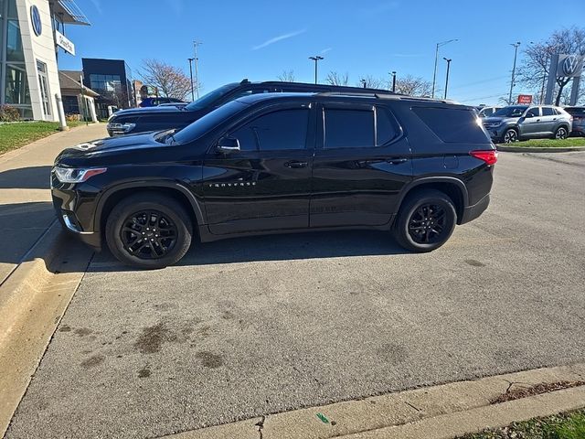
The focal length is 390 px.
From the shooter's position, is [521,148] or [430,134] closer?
[430,134]

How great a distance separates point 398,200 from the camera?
465 cm

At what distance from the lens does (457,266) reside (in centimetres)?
447

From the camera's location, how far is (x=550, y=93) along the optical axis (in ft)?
103

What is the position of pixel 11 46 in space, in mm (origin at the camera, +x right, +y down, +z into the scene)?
(-17072, -10521, 23781)

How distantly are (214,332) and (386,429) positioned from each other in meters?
1.47

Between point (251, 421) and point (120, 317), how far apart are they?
1.59 m

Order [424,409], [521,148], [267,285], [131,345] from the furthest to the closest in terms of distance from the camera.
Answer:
[521,148] → [267,285] → [131,345] → [424,409]

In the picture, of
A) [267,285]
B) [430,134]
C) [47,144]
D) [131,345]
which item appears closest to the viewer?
[131,345]

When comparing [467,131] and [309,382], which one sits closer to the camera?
[309,382]

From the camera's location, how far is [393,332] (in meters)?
3.14

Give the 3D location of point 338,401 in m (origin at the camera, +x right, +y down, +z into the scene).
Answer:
(0.28, 1.12, 2.40)

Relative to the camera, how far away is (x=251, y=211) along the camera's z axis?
13.9ft

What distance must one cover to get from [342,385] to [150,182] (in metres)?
2.62

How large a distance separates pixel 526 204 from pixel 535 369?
5.43 metres

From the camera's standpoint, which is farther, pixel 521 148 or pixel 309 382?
pixel 521 148

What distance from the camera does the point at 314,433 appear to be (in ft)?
7.10

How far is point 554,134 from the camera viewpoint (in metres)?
19.3

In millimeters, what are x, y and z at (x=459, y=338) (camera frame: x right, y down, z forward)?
(1313, 939, 3082)

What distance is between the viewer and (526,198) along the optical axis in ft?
25.5

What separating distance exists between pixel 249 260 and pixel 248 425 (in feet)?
7.73

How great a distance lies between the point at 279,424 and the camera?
2.22 meters

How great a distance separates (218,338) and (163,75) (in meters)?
61.4
